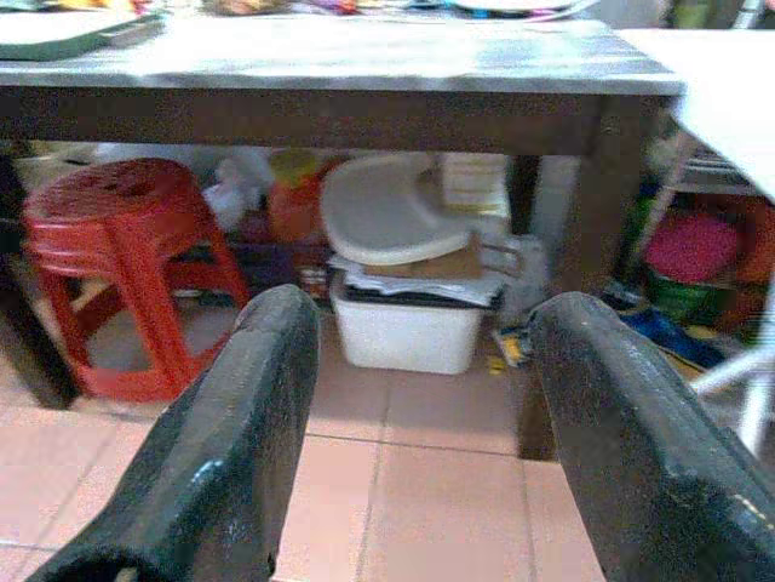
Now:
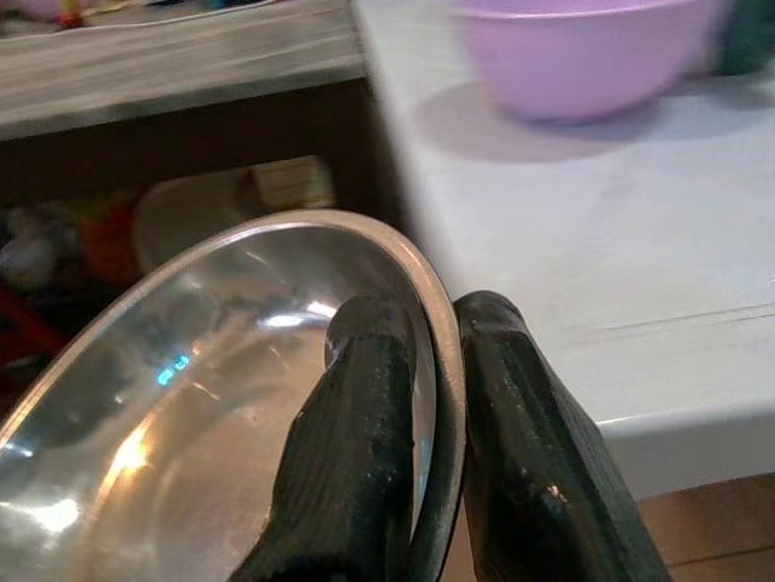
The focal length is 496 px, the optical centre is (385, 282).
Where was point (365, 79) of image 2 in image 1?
[672, 96]
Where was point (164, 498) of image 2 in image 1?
out of view
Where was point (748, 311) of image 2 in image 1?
out of view
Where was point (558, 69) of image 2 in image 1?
out of view
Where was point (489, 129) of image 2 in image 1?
out of view
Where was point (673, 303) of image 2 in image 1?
out of view
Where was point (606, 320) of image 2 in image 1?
out of view
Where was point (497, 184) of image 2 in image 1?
out of view
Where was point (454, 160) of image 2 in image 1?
out of view
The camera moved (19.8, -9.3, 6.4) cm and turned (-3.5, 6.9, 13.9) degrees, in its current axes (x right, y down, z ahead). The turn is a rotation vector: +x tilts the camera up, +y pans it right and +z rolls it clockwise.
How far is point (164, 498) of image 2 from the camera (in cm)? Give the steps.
Match in image 1: out of view, so can't triangulate
Depth by eye ≈ 14.7 cm
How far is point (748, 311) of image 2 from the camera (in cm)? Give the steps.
Match in image 1: out of view, so can't triangulate
Depth by eye ≈ 14.7 cm
